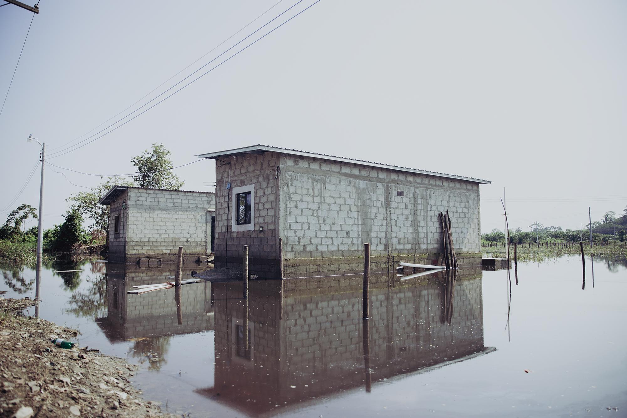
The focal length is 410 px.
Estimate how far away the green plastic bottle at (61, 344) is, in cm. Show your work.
Endpoints: (51, 340), (73, 346)
Physical size ≈ 30.8 cm
Size in the image = sqrt((73 - 51)^2 + (346 - 340)^2) = 23 px
Depth = focal length * physical size / size in the image = 410 * 30.8 / 23 = 549.0 cm
